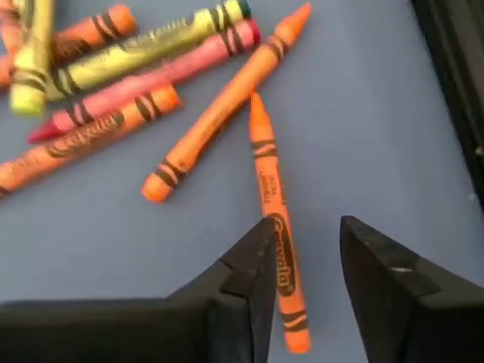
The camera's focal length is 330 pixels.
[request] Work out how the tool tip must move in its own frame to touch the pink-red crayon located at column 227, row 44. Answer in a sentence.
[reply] In the end effector's frame, the offset from the fingertips to the pink-red crayon located at column 227, row 44 is 2.8 centimetres left, 6.0 centimetres up and 3.5 centimetres forward.
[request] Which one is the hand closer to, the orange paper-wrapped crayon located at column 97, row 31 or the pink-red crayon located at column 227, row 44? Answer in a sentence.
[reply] Go with the pink-red crayon.
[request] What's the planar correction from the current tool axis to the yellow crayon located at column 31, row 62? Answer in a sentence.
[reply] In gripper coordinates, pointing the fingers straight at the yellow crayon located at column 31, row 62 calls for a shift of 9.2 centimetres left and 5.5 centimetres up.
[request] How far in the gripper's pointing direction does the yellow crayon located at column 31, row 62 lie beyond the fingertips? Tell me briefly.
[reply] 2.0 centimetres in the pointing direction.
